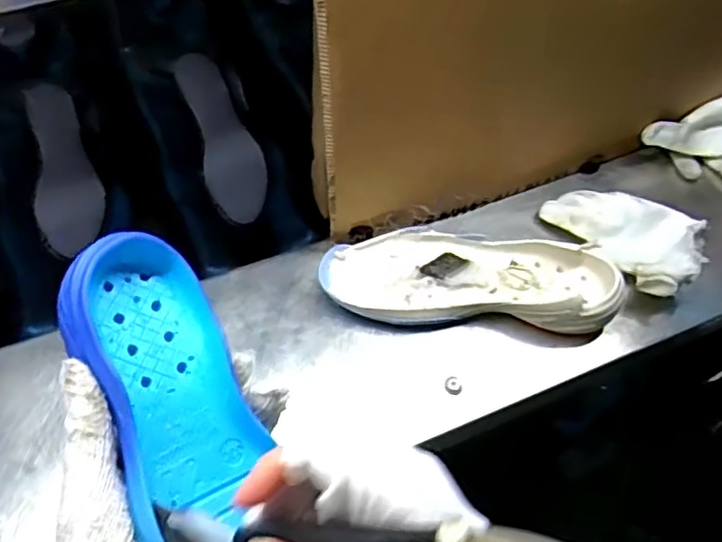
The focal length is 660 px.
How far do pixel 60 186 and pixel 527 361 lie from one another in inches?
21.63

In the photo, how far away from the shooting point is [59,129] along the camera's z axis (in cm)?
77.0

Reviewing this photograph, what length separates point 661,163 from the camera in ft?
2.64

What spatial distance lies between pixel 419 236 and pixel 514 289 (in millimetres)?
109

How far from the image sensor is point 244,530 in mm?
295

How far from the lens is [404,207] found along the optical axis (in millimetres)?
696

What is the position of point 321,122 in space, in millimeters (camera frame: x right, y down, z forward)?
(-34, -127, 565)

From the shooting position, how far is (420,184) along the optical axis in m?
0.69

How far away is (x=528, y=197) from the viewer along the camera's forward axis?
753 mm

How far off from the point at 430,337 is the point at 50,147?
492mm

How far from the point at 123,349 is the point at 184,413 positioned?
4.8cm

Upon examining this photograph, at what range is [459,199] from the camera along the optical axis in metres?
0.72

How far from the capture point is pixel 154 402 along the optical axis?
35.1 cm

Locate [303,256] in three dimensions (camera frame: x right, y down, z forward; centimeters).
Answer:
(-6.1, -1.6, 70.4)

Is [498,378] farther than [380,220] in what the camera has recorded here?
No

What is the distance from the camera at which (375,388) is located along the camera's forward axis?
0.61 m

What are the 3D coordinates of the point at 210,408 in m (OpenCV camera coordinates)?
(-0.084, 0.077, 0.366)

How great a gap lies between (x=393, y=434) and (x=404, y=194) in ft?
0.82

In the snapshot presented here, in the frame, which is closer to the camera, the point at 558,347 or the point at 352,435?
the point at 352,435

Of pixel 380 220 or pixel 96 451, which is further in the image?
pixel 380 220

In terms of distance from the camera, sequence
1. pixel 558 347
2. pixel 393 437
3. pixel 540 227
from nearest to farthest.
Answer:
pixel 393 437 < pixel 558 347 < pixel 540 227

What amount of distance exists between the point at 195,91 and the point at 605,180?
50.1 cm

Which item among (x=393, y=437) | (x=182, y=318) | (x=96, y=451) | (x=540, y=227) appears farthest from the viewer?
(x=540, y=227)
